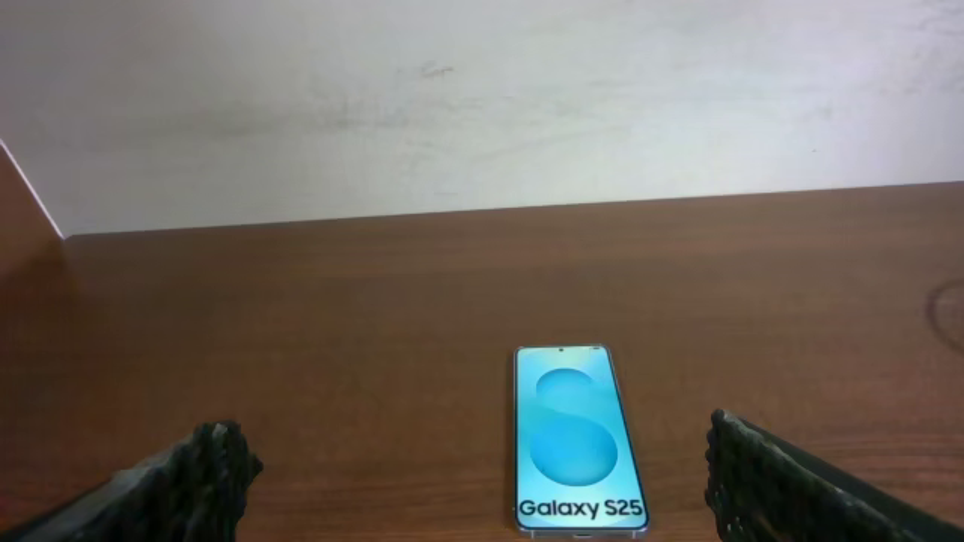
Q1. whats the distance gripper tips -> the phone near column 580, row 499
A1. About 194 mm.

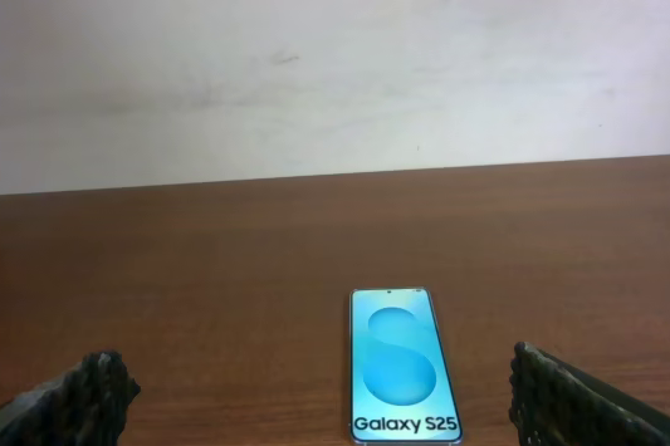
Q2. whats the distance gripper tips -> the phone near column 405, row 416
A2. About 194 mm.

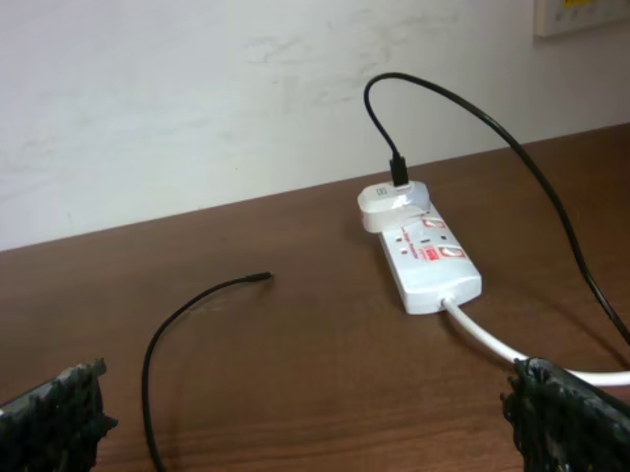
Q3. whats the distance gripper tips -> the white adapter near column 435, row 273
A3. About 272 mm.

